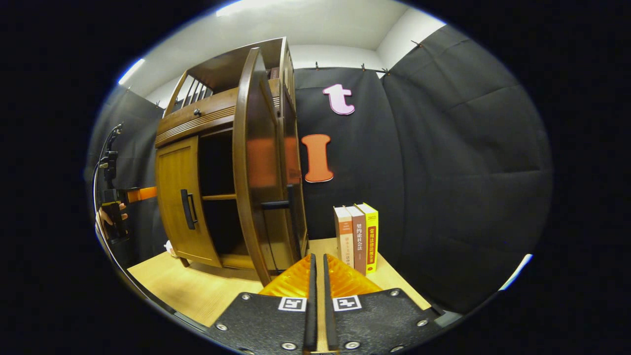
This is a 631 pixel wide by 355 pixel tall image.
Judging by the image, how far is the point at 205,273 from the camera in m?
0.445

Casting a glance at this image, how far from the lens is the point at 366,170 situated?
37.75 inches

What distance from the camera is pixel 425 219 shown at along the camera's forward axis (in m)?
0.771

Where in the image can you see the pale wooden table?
(197, 286)

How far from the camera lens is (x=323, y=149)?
0.953m

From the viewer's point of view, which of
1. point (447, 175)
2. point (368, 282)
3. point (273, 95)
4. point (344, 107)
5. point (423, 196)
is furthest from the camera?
point (344, 107)

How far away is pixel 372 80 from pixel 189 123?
1.275m

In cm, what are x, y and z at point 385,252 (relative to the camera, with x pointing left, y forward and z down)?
(-49.7, 95.2, 58.1)

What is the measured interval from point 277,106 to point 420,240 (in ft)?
3.592

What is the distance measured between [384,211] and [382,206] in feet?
0.122

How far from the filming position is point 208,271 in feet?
1.535

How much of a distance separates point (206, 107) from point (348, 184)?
872 mm

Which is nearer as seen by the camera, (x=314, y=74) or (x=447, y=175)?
(x=447, y=175)

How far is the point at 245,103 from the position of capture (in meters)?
0.111

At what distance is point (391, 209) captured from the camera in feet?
3.139

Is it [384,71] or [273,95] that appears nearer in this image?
[273,95]

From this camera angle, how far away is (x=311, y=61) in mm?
1003

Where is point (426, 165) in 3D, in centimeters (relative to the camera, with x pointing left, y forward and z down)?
(-64.6, 76.6, -10.1)
